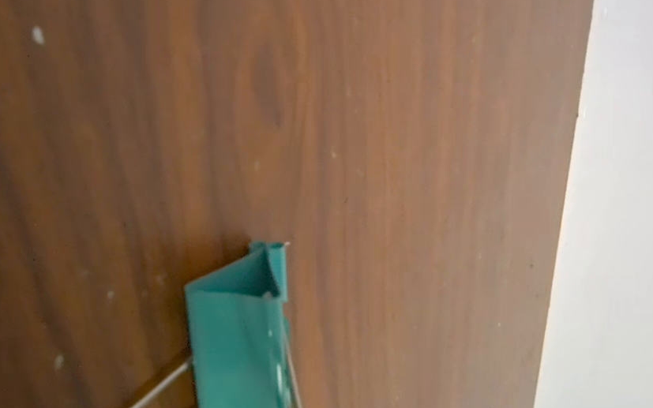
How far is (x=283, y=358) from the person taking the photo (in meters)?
0.11

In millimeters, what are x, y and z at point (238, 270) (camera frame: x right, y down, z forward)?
(-20, 14, 115)

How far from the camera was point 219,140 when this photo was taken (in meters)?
0.12

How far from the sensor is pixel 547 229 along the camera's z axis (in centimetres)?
46.3

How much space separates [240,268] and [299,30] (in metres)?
0.06

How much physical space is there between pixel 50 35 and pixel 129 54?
15 millimetres

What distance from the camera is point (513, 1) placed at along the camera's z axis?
27.7 cm

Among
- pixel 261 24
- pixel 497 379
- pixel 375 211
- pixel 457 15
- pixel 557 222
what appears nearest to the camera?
pixel 261 24

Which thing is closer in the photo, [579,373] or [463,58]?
[463,58]

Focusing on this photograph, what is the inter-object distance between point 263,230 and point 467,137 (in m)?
0.15

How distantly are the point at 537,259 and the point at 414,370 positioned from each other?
9.43 inches

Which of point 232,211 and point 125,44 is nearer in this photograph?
point 125,44

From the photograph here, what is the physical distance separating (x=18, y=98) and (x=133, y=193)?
0.088 feet

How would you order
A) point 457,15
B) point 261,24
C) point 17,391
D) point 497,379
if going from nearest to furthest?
point 17,391 < point 261,24 < point 457,15 < point 497,379

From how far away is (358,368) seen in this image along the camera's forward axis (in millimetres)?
198

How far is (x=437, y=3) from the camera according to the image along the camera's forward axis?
202 mm

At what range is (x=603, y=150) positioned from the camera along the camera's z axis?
472 millimetres

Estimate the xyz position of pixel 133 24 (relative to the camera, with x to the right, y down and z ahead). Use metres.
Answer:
(-0.035, -0.030, 0.092)

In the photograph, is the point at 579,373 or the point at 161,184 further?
the point at 579,373

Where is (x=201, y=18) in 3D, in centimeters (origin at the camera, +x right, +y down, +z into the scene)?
(-2.6, -3.5, 10.6)

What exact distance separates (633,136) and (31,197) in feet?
1.57

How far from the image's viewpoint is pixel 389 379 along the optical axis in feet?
0.74

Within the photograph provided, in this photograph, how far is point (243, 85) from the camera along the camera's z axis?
0.393 feet
